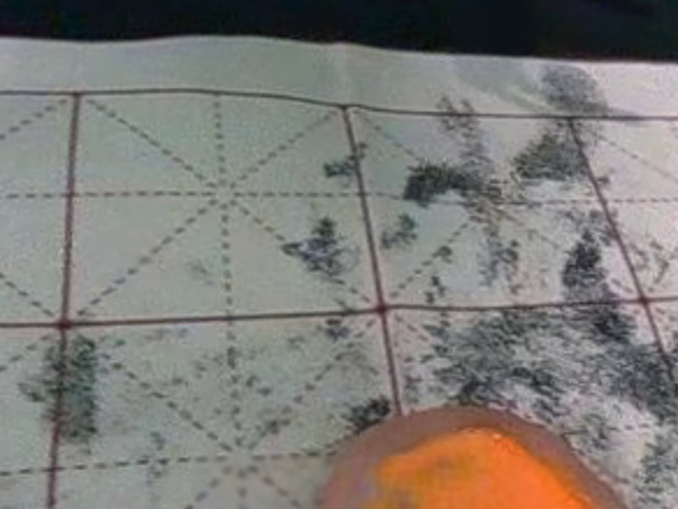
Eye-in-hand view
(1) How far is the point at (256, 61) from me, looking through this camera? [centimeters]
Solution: Approx. 38.0 cm
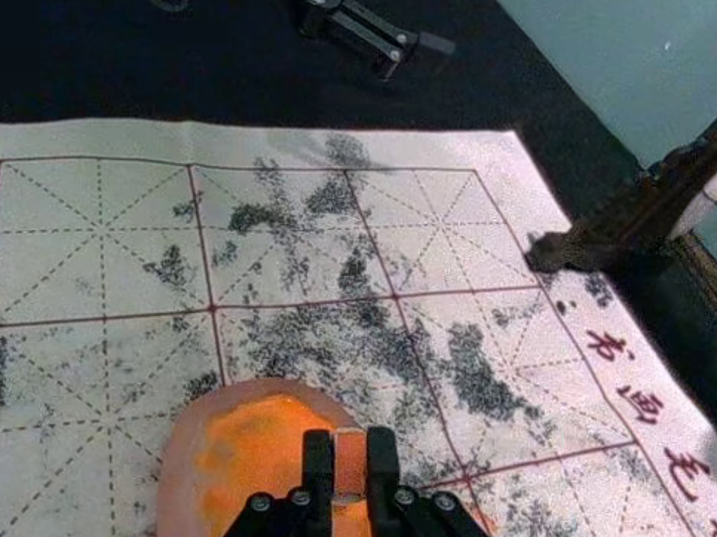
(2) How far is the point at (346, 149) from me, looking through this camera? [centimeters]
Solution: Approx. 38.4 cm
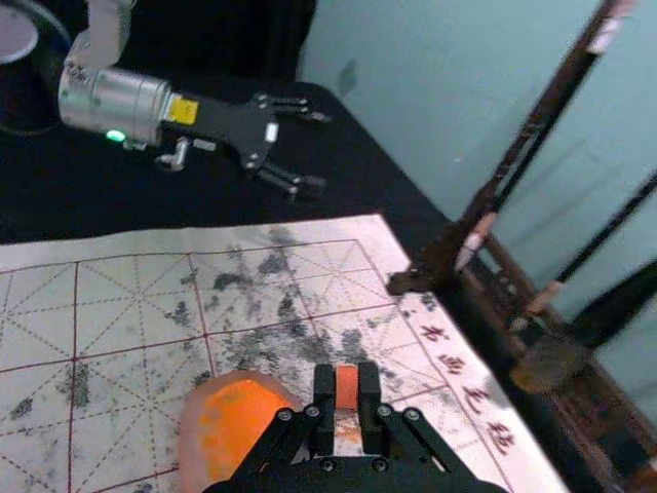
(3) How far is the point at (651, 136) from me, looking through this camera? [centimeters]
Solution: Approx. 34.8 cm
